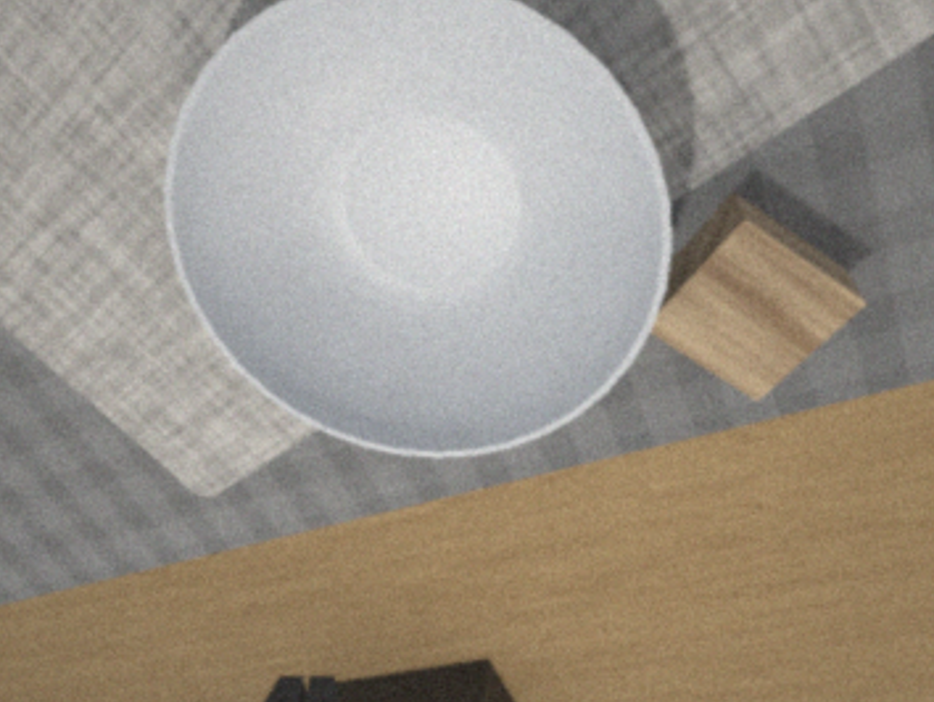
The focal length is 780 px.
Query: How far is the block from where the picture was taken?
A: 0.177 meters
B: 0.314 meters
Result: B: 0.314 meters
Query: How big is the sideways gap from the hand to the block, and which way?
A: right 0.146 meters
B: left 0.146 meters
Result: A: right 0.146 meters
Query: How far must you still advance to be level with the bowl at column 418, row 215?
A: 0.125 meters
B: 0.184 meters
C: 0.270 meters
Result: C: 0.270 meters
